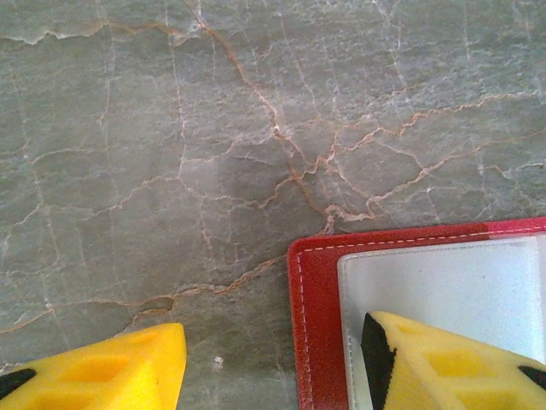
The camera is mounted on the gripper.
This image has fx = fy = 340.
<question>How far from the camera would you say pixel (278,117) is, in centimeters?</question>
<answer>That's 9.6 cm.</answer>
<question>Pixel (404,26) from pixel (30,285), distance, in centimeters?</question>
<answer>Close to 13.3 cm.</answer>
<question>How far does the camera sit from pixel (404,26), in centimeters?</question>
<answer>I'd say 9.5 cm.</answer>
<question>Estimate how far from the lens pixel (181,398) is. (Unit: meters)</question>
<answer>Maybe 0.103 m.</answer>
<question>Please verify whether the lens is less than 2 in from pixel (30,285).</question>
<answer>nope</answer>
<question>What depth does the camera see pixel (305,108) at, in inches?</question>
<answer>It's roughly 3.8 in from the lens.</answer>
